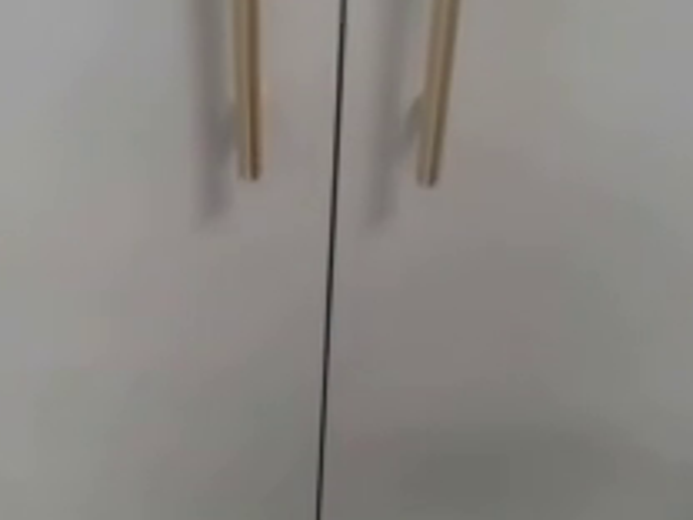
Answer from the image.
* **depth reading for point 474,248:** 62.4cm.
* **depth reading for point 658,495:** 77.6cm.
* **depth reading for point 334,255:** 62.2cm.
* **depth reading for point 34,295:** 63.6cm.
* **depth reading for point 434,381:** 69.7cm.
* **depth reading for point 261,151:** 55.2cm.
